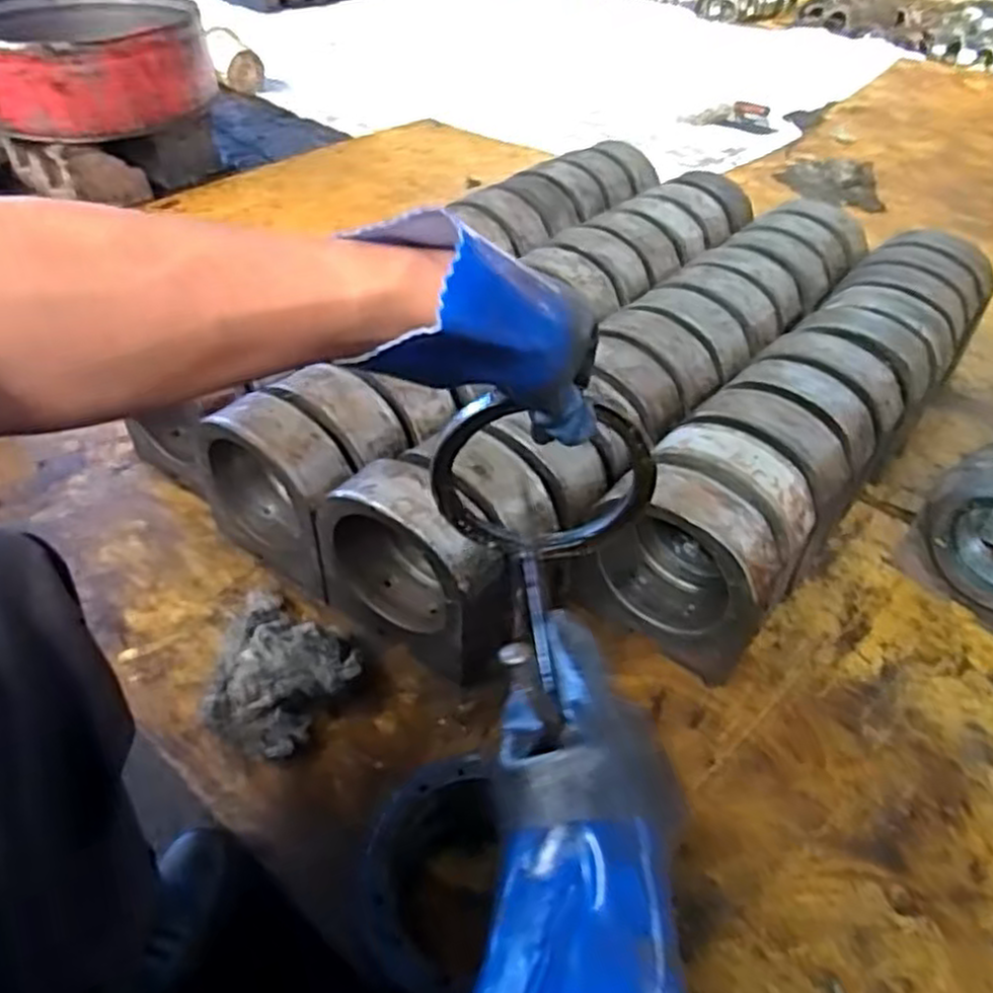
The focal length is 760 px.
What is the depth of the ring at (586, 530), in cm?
55.1
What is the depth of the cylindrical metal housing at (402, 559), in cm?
93.2
